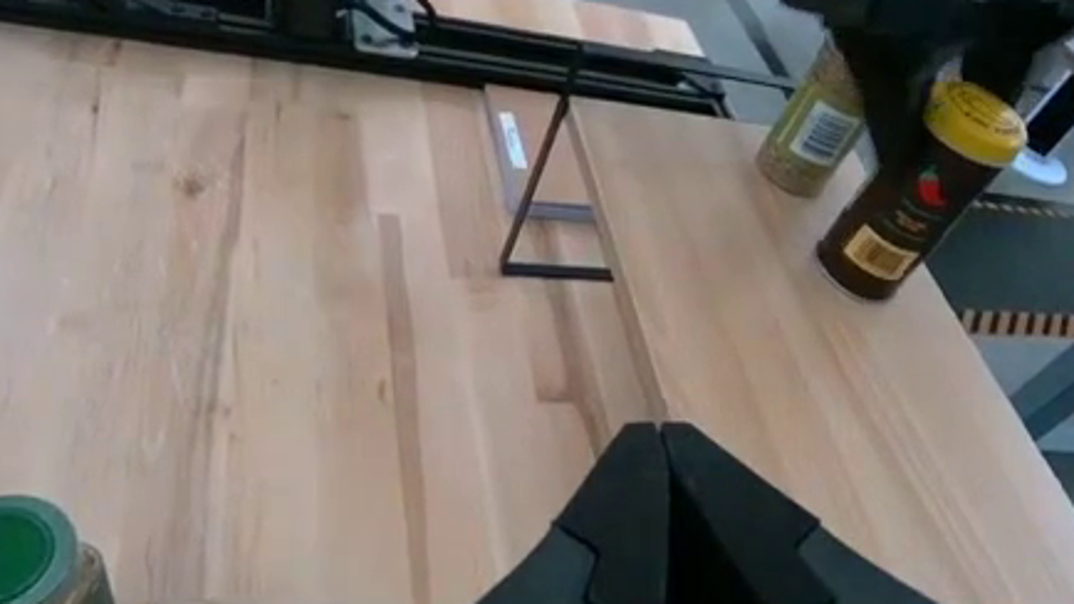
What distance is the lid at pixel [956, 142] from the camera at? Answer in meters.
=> Close to 0.359 m.
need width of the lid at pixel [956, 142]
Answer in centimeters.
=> Around 4.7 cm across.
